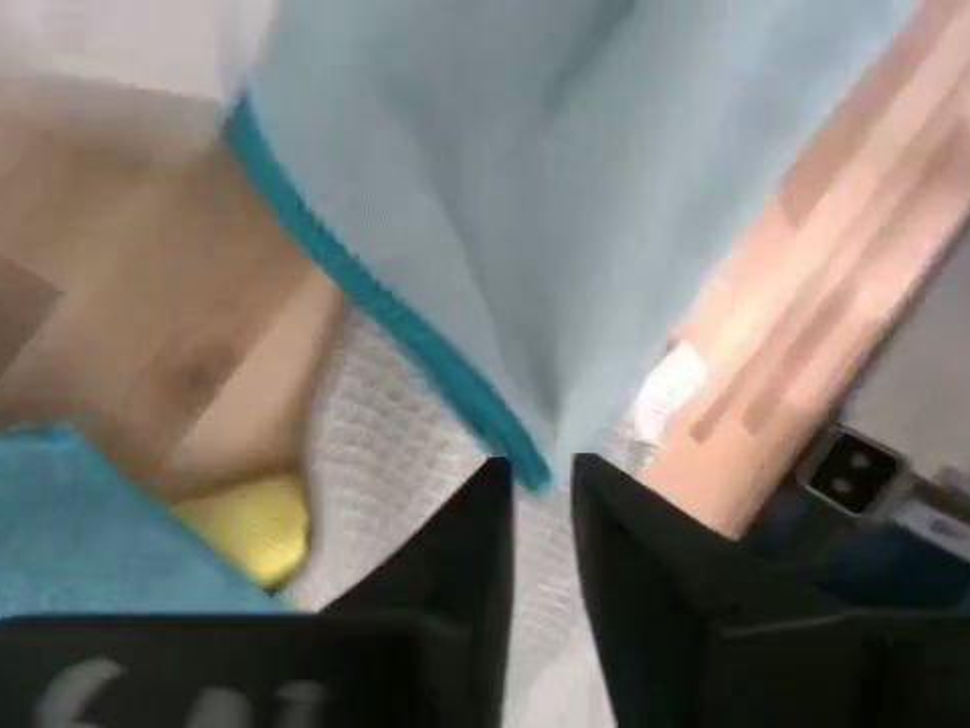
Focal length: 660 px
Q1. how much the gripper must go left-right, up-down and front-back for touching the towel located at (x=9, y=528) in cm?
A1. 10.3 centimeters to the left, 1.8 centimeters down, 1.3 centimeters forward

